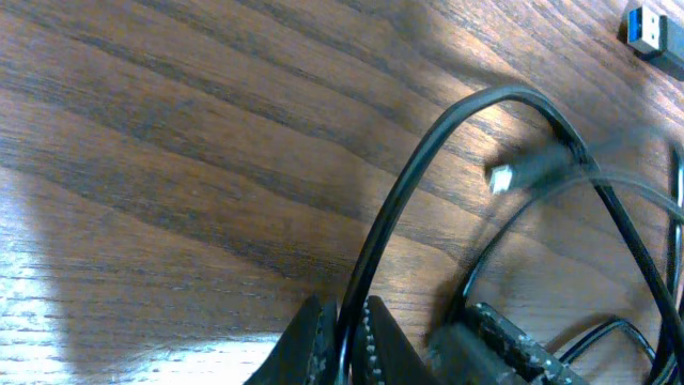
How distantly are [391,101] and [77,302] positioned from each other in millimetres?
87

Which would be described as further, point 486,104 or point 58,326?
point 486,104

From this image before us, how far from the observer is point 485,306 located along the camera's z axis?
0.12 meters

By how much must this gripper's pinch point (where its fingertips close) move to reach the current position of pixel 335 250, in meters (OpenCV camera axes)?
(-0.002, -0.018, 0.001)

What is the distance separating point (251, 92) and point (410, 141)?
4.5cm

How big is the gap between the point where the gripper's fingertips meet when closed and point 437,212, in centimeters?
4.2

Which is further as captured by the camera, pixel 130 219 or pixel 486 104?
pixel 486 104

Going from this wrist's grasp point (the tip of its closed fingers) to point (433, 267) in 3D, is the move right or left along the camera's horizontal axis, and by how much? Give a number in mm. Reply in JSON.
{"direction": "right", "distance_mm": 29}

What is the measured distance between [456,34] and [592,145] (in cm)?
7.4

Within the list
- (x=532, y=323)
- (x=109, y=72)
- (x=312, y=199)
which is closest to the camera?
(x=109, y=72)

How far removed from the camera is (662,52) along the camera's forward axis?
122 mm

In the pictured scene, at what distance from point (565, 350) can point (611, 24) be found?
131 mm

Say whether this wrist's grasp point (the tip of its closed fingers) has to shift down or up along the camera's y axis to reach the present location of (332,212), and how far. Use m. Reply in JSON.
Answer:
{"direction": "up", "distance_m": 0.029}

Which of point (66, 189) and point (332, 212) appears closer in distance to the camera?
point (66, 189)

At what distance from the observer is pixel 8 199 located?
0.217 ft

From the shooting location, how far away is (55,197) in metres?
0.07

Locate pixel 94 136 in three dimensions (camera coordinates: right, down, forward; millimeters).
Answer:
(-50, -11, 69)

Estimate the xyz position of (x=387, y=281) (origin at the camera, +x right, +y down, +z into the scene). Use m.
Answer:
(0.013, 0.027, 0.105)

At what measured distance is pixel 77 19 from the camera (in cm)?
6.5

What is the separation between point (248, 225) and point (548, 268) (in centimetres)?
11.6

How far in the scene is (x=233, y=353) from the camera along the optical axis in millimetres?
91

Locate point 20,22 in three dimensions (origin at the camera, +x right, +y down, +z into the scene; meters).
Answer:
(-0.058, -0.030, 0.062)

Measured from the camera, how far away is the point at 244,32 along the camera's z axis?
0.08 m

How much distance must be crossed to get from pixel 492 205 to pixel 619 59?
7.3 centimetres

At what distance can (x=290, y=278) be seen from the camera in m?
0.09

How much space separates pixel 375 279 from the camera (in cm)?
10.3

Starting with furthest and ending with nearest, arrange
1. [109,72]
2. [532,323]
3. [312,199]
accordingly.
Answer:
[532,323] → [312,199] → [109,72]
